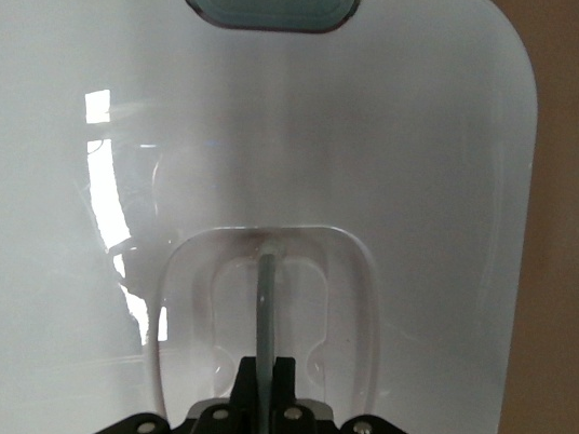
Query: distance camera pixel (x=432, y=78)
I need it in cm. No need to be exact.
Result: 20 cm
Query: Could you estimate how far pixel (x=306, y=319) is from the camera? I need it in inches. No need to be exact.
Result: 9 in
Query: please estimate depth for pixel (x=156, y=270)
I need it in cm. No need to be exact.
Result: 21 cm
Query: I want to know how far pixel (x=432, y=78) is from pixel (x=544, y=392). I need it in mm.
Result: 417 mm
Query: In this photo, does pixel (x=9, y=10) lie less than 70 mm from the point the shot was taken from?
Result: no
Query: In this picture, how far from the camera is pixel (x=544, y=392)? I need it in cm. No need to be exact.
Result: 45 cm
